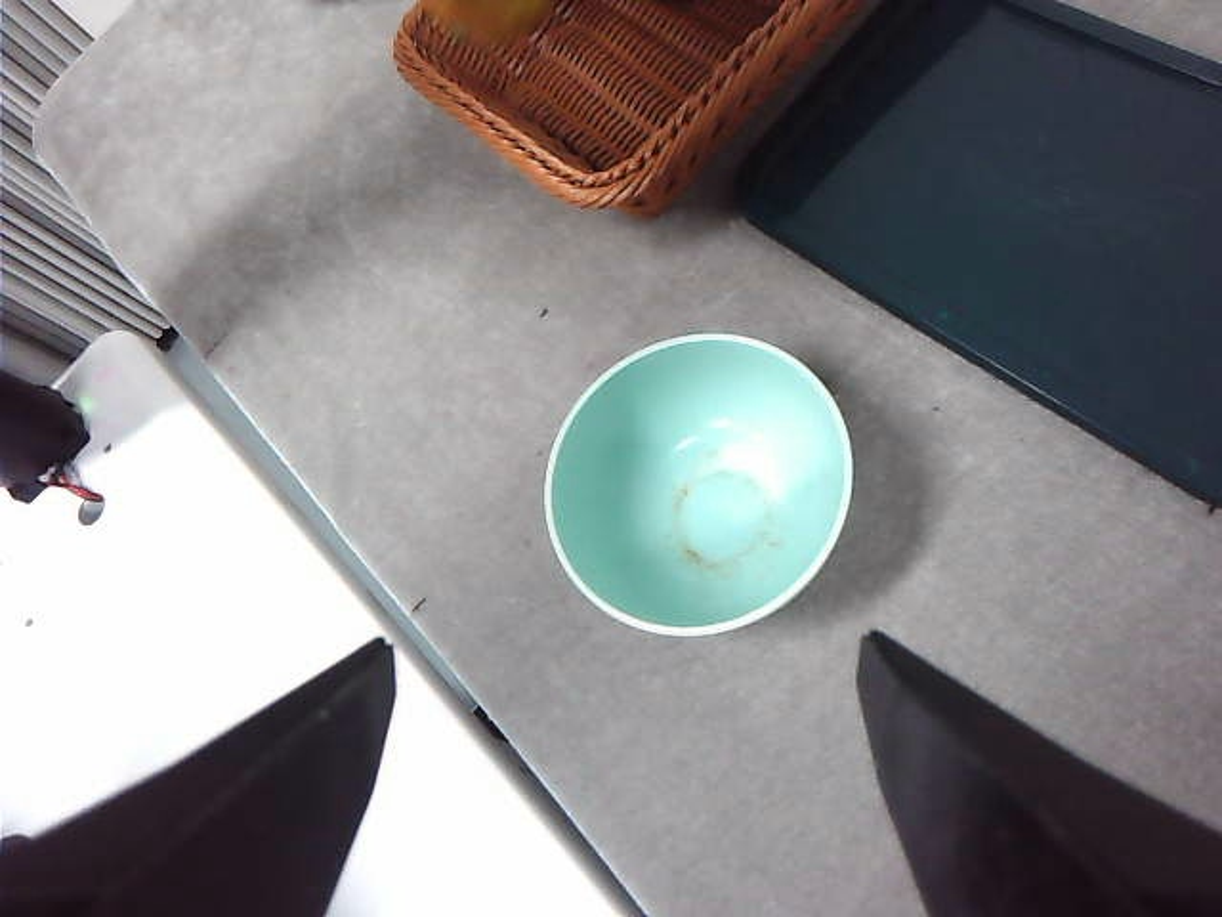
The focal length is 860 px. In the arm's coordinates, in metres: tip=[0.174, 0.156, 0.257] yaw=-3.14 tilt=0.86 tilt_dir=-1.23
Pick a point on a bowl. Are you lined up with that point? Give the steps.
Bowl: at (699, 482)
Where the gripper would land, going straight down: (843, 777)
Error right in the image ~ -0.049 m
Error up in the image ~ 0.122 m
Image right, in the arm's axes = (cos(yaw), sin(yaw)) = (cos(-3.14), sin(-3.14)) = (-1.000, -0.002)
Image up, in the arm's axes = (-sin(yaw), cos(yaw)) = (0.002, -1.000)
Move = error right * image right + error up * image up = -0.049 * (-1.000, -0.002) + 0.122 * (0.002, -1.000) = (0.049, -0.122) m
New position = tip + move = (0.174, 0.156) + (0.049, -0.122) = (0.223, 0.034) m
Distance to move = sqrt(0.049**2 + (-0.122)**2) = 0.131 m
Lined up (within 0.02 m)? 0.131 >= 0.02, so no
